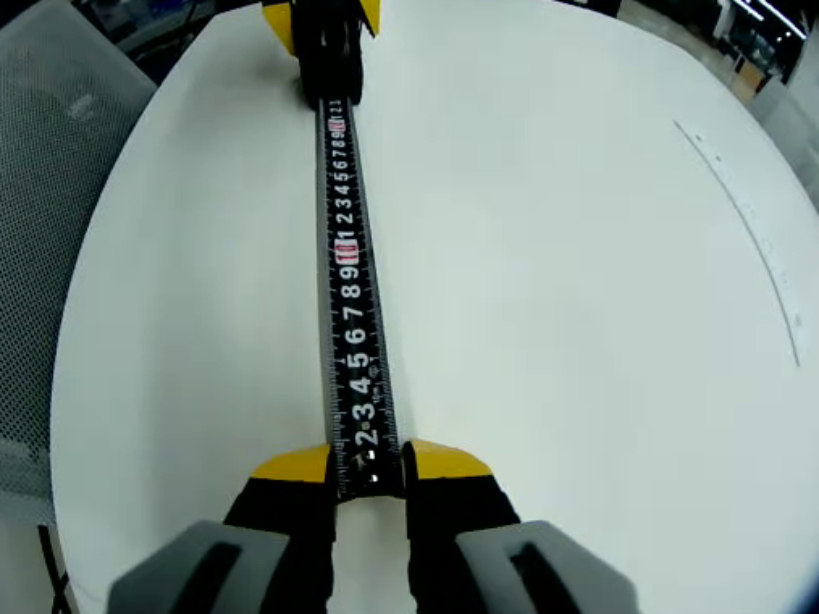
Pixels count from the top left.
> I'm about to grab the tape measure. How wide is it, in m? Answer in JSON.
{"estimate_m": 0.023}
> the depth at the tape measure, in m? Answer in JSON.
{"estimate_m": 0.111}
